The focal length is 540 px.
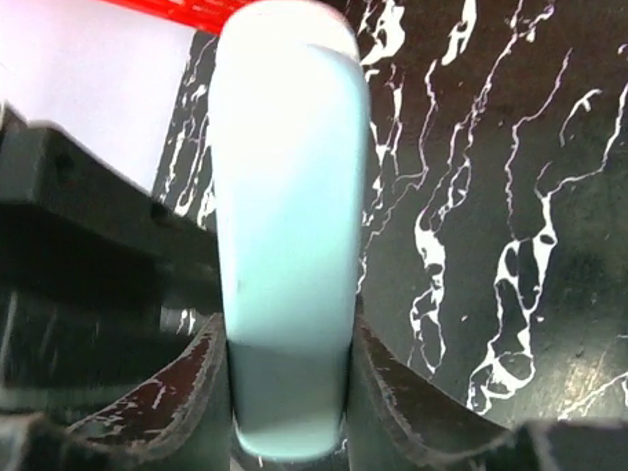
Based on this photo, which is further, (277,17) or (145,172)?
(145,172)

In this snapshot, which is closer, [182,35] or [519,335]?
[519,335]

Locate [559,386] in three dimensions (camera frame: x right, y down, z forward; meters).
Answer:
(0.112, 0.069, 0.244)

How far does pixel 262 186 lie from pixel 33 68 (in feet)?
1.519

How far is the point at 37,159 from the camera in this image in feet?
0.410

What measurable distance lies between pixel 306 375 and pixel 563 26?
0.232 meters

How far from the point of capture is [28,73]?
1.538ft

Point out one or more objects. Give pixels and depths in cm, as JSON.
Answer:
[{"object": "pale blue stapler", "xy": [283, 203], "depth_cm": 9.9}]

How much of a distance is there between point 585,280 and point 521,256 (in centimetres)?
3.2

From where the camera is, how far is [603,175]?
24.5 cm

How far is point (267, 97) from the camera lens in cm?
8.9

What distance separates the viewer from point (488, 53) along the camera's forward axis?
294 millimetres

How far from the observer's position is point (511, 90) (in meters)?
0.282

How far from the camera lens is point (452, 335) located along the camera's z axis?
11.24 inches

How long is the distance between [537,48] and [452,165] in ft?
0.230

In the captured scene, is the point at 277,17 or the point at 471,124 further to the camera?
the point at 471,124

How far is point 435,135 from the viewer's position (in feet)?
1.017

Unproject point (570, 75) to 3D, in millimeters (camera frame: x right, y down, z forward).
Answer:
(122, -76, 262)
